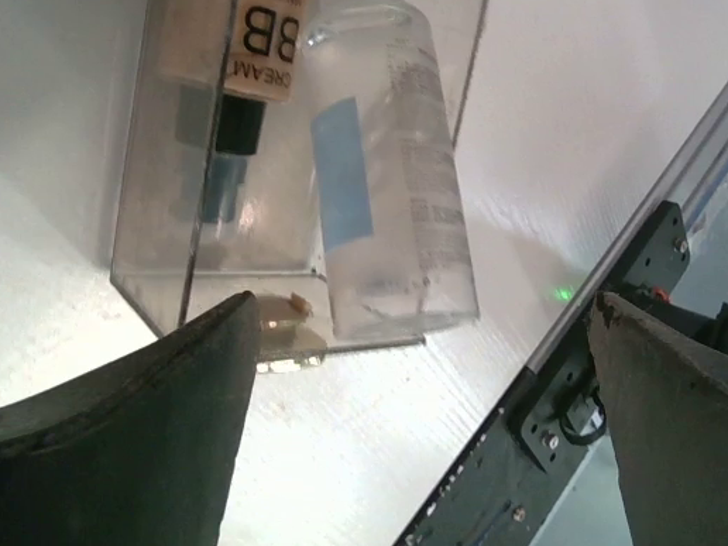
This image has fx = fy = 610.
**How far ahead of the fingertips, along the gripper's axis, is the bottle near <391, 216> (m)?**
0.030 metres

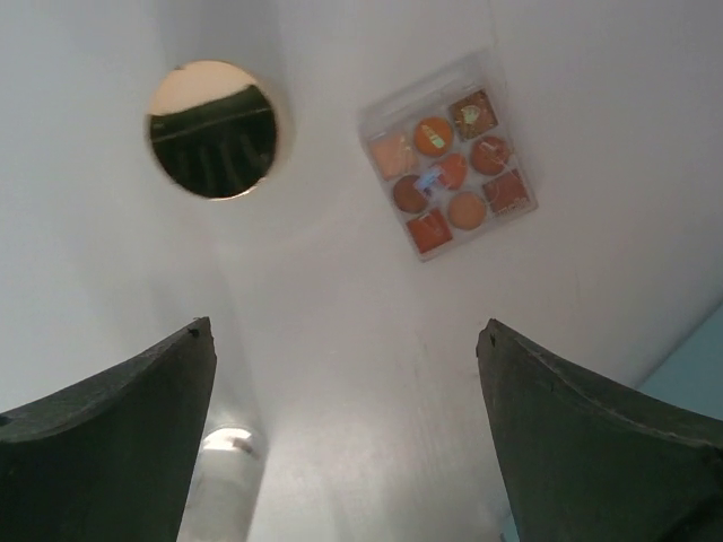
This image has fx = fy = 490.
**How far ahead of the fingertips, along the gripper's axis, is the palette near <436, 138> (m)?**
0.120 metres

